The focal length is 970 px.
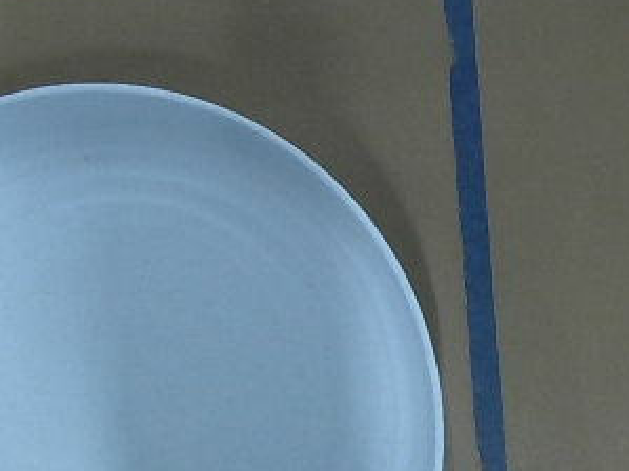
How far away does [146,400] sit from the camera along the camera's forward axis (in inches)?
14.25

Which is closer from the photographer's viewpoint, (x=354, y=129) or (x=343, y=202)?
(x=343, y=202)

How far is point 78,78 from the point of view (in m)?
0.358

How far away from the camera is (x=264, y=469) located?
0.358 metres

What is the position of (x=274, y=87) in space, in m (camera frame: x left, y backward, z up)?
(0.014, -0.347, 0.053)

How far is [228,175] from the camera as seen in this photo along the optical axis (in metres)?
0.340

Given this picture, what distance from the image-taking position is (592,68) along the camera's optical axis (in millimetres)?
328

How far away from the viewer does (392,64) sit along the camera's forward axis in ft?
1.113

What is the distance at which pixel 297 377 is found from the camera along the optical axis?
35.2cm

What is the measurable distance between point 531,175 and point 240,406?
0.430ft

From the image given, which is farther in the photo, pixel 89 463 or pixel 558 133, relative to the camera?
pixel 89 463

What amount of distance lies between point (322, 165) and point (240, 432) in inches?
3.89

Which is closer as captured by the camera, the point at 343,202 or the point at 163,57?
the point at 343,202

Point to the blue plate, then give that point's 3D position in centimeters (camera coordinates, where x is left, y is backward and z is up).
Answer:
(93, 373), at (7.8, -36.4, -4.8)

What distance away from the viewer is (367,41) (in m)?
0.340

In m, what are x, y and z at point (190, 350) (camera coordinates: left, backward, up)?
(0.043, -0.358, -0.040)

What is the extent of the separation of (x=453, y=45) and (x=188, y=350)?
0.143 metres

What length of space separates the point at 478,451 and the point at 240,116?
144mm
